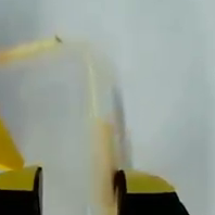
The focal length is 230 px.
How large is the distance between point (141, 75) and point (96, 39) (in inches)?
2.31

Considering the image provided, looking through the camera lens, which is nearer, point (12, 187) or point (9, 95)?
point (12, 187)

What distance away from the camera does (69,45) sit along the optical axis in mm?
225

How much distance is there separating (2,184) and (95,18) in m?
0.187

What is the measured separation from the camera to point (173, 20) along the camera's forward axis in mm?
204

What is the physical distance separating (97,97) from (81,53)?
0.047 metres

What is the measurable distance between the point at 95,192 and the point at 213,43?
0.170 m

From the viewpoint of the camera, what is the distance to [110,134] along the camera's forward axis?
7.87 inches

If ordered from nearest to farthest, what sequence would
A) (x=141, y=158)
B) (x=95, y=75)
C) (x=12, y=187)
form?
(x=12, y=187), (x=141, y=158), (x=95, y=75)

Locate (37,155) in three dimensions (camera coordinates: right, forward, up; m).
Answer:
(-0.065, 0.211, -0.048)

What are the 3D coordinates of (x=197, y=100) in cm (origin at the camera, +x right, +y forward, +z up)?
(7.7, 18.8, 0.4)

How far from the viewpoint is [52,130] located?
8.35 inches

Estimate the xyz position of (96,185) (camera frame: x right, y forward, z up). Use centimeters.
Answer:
(-0.8, 19.4, -6.8)

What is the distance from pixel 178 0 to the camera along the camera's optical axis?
0.674ft

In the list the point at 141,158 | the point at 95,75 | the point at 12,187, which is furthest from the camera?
the point at 95,75

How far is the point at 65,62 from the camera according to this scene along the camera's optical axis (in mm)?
222

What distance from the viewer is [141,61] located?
205mm

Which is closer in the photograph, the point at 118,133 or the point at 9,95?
the point at 118,133

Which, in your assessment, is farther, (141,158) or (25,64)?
(25,64)

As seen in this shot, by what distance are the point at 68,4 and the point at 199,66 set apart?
15.3 cm

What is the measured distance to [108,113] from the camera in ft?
0.668

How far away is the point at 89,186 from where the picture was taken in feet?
0.641

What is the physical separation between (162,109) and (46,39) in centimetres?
14.0
